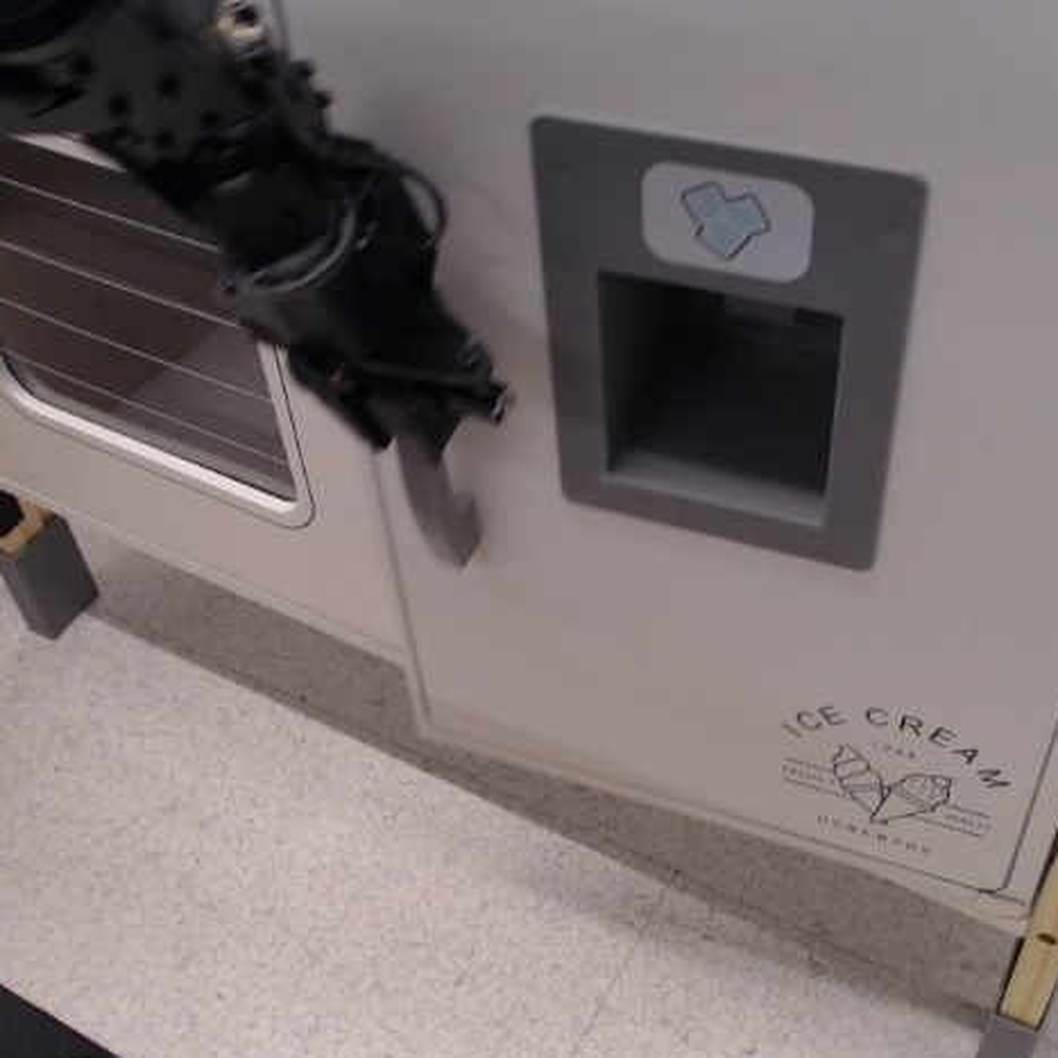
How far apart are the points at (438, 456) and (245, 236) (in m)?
0.12
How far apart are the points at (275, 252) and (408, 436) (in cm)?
9.0
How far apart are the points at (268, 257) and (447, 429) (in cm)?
10.9
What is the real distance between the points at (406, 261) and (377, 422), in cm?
7.6
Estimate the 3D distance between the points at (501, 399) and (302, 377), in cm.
7.0
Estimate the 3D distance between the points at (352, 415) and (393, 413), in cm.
3.1
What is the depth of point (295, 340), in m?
0.44
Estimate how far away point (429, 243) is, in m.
0.42
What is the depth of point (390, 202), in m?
0.40
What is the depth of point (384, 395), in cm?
42.9
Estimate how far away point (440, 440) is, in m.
0.47
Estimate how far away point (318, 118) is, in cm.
36.8
